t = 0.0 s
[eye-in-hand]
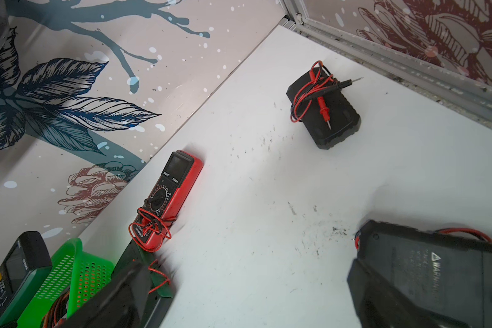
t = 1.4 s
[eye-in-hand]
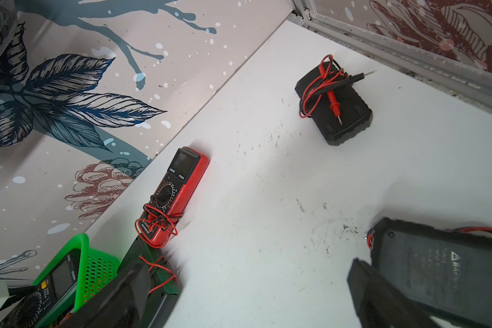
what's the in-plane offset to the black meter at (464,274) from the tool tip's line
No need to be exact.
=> Right 16cm, down 6cm
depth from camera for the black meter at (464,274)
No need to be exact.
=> ~16cm
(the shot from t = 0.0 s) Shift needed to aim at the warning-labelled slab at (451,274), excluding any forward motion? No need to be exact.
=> Right 16cm, down 7cm
